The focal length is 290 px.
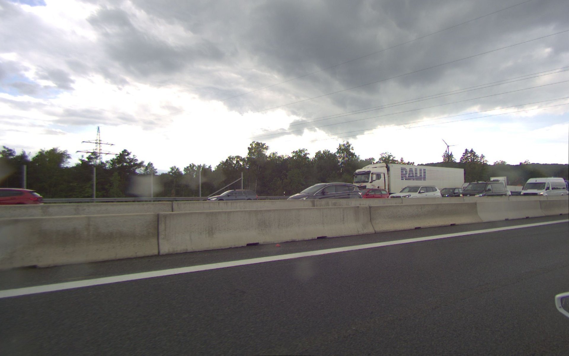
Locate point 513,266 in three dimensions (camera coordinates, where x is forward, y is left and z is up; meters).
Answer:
(5.35, -4.16, -1.52)

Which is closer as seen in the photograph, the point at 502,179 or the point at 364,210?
the point at 364,210

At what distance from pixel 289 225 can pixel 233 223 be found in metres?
1.50

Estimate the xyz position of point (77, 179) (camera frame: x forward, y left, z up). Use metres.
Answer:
(56.04, 40.13, 0.23)

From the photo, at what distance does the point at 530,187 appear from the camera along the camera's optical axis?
30375mm

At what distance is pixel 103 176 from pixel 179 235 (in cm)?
6086

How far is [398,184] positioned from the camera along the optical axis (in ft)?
99.3

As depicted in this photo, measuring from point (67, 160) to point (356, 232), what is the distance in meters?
66.0

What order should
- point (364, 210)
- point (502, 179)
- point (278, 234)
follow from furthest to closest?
point (502, 179)
point (364, 210)
point (278, 234)

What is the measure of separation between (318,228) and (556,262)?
491cm

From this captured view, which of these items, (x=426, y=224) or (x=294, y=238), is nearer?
(x=294, y=238)

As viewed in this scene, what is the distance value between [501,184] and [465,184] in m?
24.8

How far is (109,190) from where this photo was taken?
54.0 metres

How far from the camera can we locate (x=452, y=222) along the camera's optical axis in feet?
35.6

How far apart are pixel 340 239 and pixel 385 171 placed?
2374 centimetres

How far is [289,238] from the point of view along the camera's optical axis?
730cm

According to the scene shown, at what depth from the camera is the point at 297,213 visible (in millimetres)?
7648

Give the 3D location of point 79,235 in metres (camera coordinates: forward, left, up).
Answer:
(5.22, 3.71, -0.95)

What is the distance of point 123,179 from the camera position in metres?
59.1

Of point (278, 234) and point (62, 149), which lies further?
point (62, 149)

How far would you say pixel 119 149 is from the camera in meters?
59.1

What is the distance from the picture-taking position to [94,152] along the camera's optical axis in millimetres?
57655

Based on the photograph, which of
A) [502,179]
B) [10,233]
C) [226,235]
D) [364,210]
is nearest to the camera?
[10,233]
